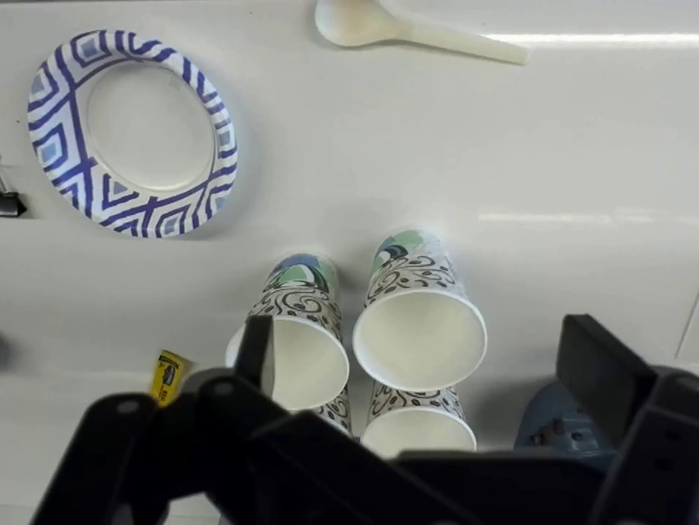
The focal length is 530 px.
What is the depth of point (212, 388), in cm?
11.4
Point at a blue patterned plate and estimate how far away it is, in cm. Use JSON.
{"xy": [145, 210], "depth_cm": 42.7}
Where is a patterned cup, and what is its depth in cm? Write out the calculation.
Position in the image: (414, 418)
Edge pixels: (368, 418), (469, 427)
Size in pixels = √((469 - 368)² + (427 - 418)²) = 101 px
True size ≈ 7.4 cm
Distance = focal length · true size / size in pixels = 530 · 7.4 / 101 = 38.8 cm
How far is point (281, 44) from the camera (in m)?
0.370
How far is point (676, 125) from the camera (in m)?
0.374
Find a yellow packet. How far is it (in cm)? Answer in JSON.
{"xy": [172, 367], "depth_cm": 53.1}
